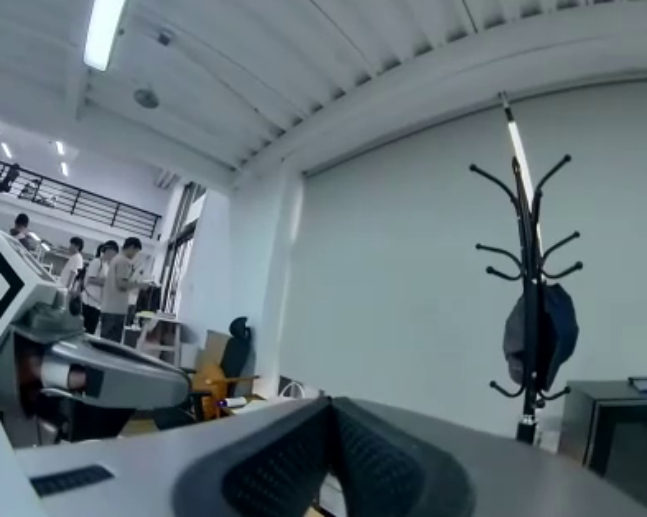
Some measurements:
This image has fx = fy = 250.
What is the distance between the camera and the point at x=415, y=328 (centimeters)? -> about 124.6 centimeters
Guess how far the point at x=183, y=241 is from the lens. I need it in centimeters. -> about 533.3 centimeters
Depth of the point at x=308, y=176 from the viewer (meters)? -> about 2.324 meters
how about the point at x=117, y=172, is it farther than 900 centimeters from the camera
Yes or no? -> no
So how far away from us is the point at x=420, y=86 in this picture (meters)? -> about 1.371 meters
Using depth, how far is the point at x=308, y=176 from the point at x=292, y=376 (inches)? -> about 69.3 inches
